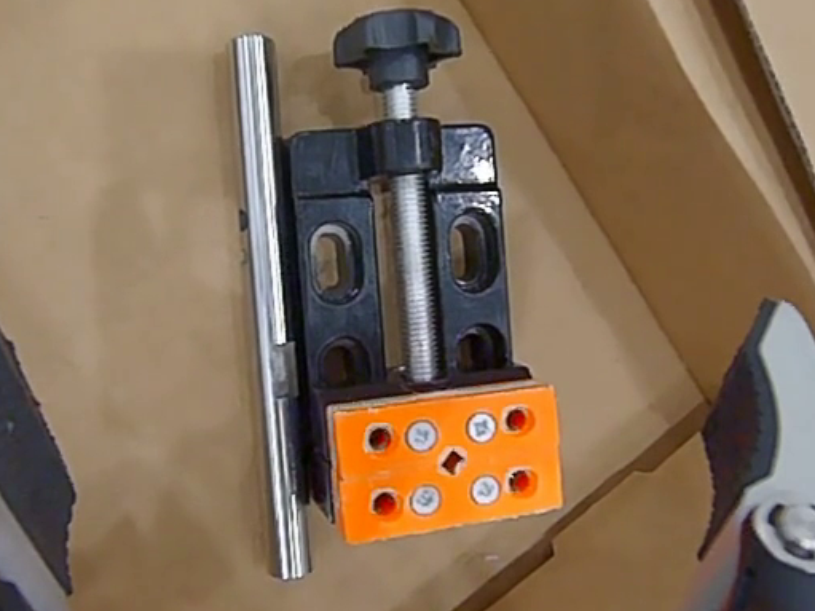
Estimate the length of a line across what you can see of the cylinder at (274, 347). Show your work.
True size ≈ 15.0 cm
Opposite edges: (249, 33), (293, 579)
Size in the image = √((293 − 249)² + (579 − 33)²) = 548 px
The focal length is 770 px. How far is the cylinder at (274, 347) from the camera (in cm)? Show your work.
Depth = focal length × true size ÷ size in the image = 770 × 15.0 ÷ 548 = 21.1 cm
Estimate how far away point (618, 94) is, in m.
0.203
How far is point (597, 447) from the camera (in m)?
0.244
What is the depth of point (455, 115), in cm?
23.4
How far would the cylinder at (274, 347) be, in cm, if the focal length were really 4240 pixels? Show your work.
Depth = focal length × true size ÷ size in the image = 4240 × 15.0 ÷ 548 = 116.1 cm
